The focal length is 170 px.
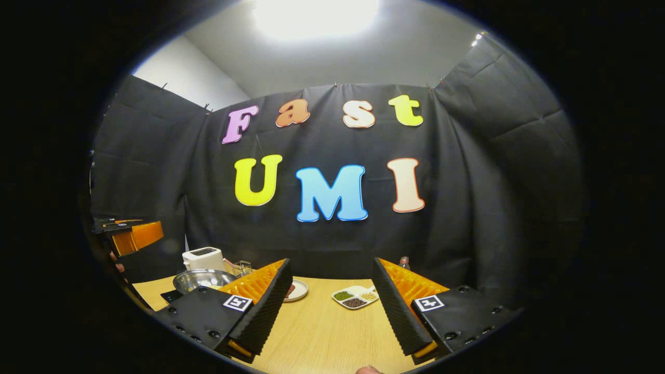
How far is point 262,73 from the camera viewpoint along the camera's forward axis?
181.8 cm

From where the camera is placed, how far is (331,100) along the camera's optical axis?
3.064ft

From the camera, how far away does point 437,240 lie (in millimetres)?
688

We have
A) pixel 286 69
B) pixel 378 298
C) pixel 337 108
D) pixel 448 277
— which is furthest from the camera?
pixel 286 69

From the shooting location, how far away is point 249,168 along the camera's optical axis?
2.989 ft

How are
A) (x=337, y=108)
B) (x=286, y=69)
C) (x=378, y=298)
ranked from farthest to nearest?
(x=286, y=69), (x=337, y=108), (x=378, y=298)

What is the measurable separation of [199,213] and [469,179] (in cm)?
165.0

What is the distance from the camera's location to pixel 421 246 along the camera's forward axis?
2.406 feet

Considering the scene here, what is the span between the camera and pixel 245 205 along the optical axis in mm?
884

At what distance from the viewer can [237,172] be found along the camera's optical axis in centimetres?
91.5

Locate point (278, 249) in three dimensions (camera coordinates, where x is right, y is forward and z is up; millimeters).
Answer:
(-304, 834, -368)

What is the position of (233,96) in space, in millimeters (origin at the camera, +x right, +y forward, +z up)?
(-1683, 2000, 1790)

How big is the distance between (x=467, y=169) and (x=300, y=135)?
0.94m

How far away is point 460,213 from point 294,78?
2.89m

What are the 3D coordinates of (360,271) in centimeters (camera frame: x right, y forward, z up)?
(14.0, 76.2, -47.5)

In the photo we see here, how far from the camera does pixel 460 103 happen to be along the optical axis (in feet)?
1.96

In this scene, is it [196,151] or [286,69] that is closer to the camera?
[196,151]

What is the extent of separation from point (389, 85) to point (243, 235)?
148.7 cm

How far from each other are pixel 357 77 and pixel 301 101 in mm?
1846

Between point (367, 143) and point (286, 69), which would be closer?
point (367, 143)

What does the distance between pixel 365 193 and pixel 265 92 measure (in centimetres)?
281.0

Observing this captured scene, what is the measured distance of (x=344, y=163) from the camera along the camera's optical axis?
2.784 ft

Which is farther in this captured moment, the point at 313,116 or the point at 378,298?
the point at 313,116
